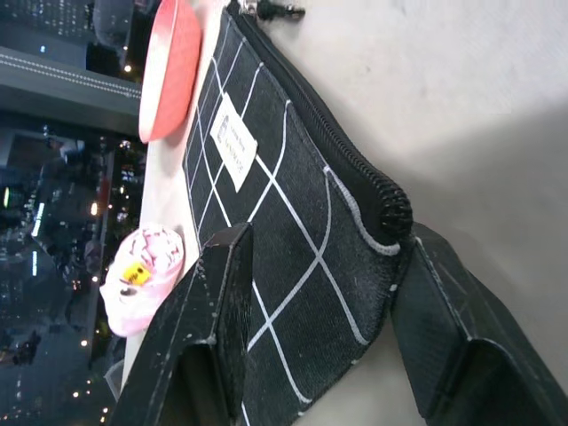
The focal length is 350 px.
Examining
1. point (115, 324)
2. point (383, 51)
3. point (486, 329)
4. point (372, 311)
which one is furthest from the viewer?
point (115, 324)

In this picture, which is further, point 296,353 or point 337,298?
point 296,353

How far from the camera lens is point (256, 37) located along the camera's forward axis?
0.183 m

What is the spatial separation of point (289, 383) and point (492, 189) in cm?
9.1

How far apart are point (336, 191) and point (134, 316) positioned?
10.65 inches

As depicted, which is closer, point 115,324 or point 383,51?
point 383,51

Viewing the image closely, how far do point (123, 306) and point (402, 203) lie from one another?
0.939 ft

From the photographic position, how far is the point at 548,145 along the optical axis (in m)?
0.070

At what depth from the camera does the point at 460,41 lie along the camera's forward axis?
89 mm

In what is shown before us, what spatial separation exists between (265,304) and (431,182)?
0.270 feet

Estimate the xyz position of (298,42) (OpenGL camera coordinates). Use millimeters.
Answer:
(7, 77, -156)

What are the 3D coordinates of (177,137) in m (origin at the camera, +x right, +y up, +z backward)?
(-0.114, 0.083, -0.377)

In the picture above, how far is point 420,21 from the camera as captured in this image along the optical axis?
101 millimetres

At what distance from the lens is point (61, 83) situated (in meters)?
0.757

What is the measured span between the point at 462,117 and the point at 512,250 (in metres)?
0.035

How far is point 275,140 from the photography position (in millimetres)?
147

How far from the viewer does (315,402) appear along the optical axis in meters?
0.104

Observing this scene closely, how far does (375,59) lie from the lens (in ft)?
0.377

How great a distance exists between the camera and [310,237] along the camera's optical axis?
11.5 cm

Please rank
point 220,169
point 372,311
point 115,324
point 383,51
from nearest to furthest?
point 372,311
point 383,51
point 220,169
point 115,324

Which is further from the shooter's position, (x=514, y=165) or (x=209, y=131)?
(x=209, y=131)

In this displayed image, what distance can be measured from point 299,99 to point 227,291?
0.089 m

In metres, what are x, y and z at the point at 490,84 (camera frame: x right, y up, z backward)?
(0.048, 0.030, -0.081)
